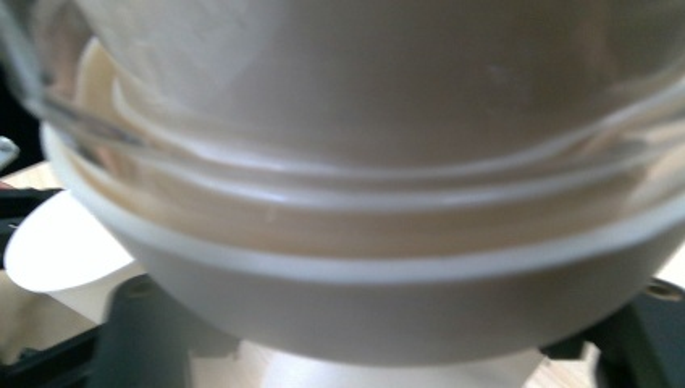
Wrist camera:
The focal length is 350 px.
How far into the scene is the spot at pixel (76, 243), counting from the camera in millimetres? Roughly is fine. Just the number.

161

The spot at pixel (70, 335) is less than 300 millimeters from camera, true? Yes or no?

Yes.

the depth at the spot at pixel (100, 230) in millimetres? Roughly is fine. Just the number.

167

